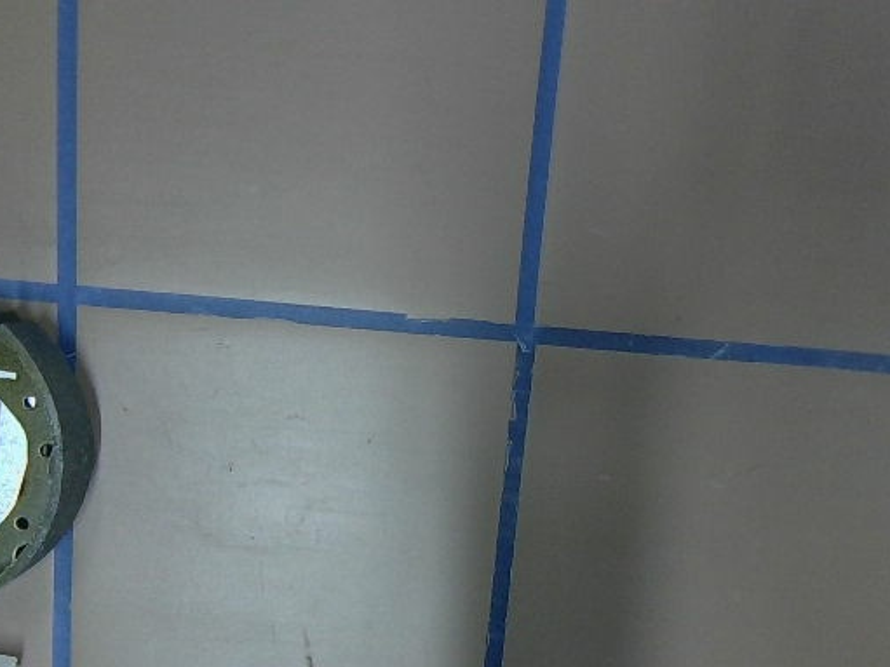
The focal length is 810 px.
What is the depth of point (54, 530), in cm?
42.3
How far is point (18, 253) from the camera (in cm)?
41.5
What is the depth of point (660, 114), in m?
0.406
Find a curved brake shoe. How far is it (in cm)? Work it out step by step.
Location: (44, 431)
Opposite edges: (9, 581), (37, 328)
Span in the image = √((37 − 9)² + (581 − 328)²) = 255 px
Real span ≈ 13.2 cm
Distance = focal length × real span ÷ span in the image = 810 × 13.2 ÷ 255 = 41.9 cm
